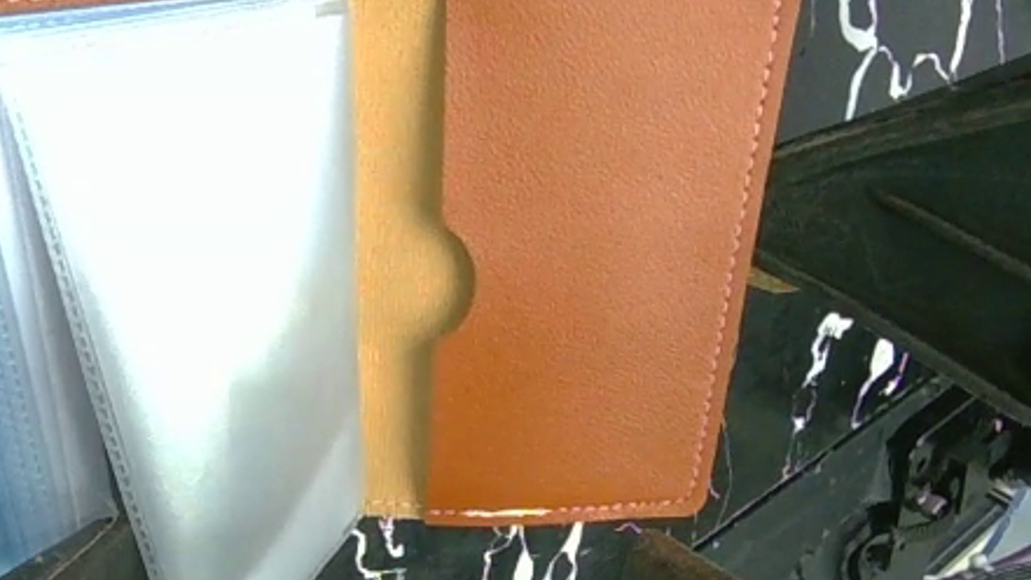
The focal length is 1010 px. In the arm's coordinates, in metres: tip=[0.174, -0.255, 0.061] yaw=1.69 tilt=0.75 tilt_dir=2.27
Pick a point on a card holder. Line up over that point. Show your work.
Card holder: pixel (571, 78)
Spot straight below the gripper: (281, 463)
Offset right in the image: about 0.051 m
Offset up in the image: about 0.058 m
Image right, in the arm's axes = (cos(yaw), sin(yaw)) = (cos(1.69), sin(1.69)) = (-0.119, 0.993)
Image up, in the arm's axes = (-sin(yaw), cos(yaw)) = (-0.993, -0.119)
Move = offset right * image right + offset up * image up = 0.051 * (-0.119, 0.993) + 0.058 * (-0.993, -0.119) = (-0.064, 0.044) m
Target = tip + move = (0.174, -0.255) + (-0.064, 0.044) = (0.110, -0.211) m
Length of the move = sqrt((-0.064)^2 + 0.044^2) = 0.078 m
Lined up to begin with (within 0.02 m)? 0.078 >= 0.02, so no
